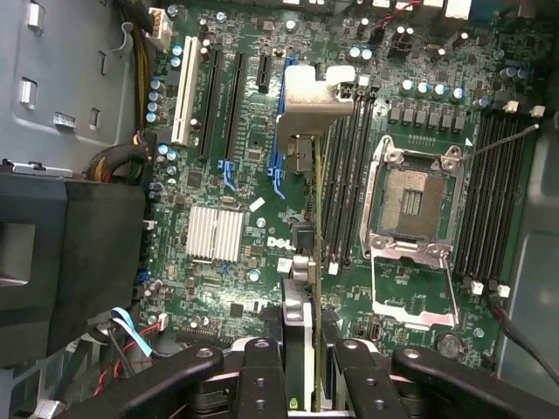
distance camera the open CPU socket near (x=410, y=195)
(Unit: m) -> 0.283 metres
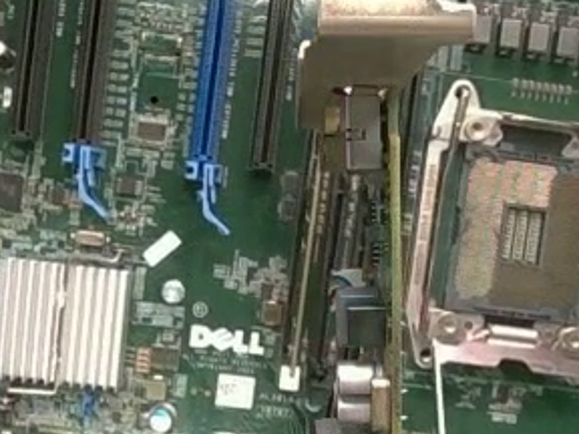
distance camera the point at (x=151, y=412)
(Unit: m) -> 0.277 metres
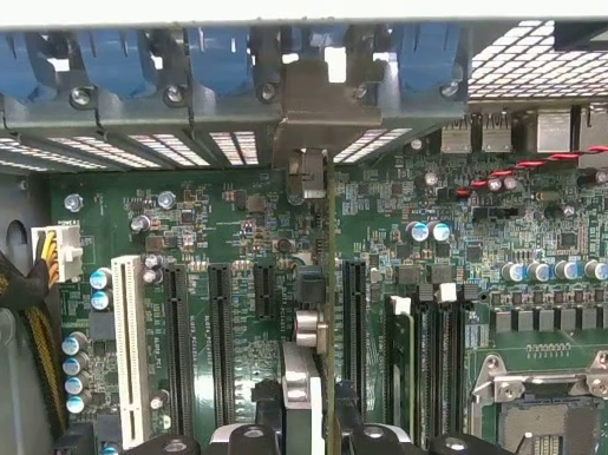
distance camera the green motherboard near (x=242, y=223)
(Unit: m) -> 0.212 metres
